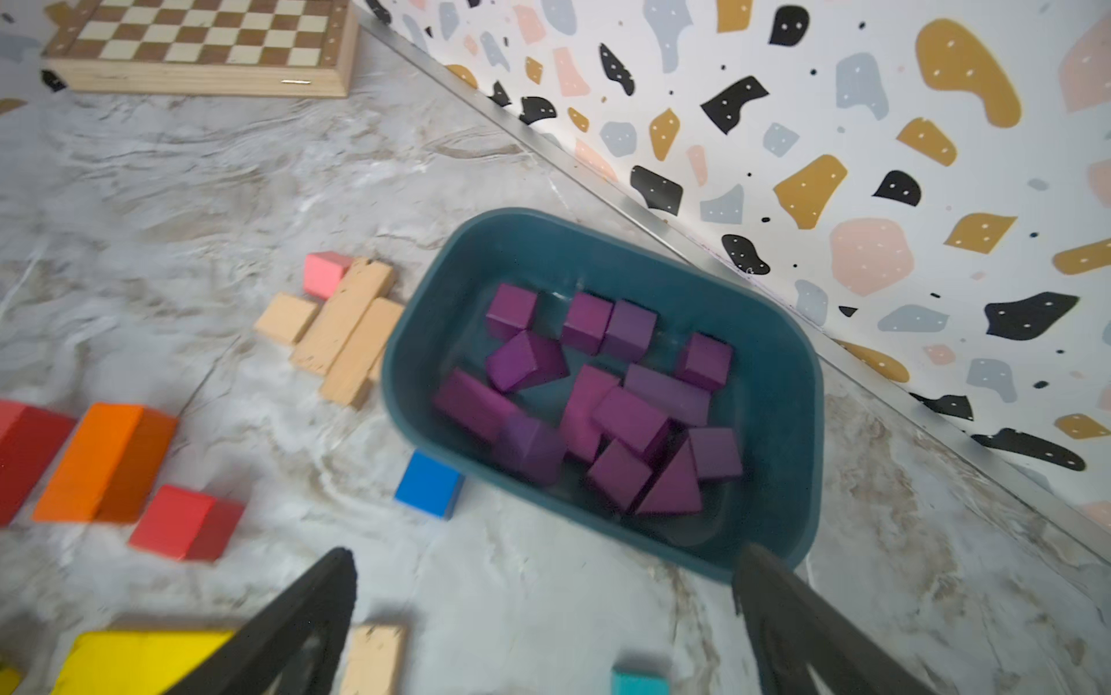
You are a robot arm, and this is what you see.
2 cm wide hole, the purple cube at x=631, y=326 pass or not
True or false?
False
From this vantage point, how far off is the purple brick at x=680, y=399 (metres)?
0.269 m
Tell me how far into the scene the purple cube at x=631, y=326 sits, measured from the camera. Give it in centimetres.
27.4 cm
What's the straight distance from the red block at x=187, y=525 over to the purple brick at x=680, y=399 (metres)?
0.291 m
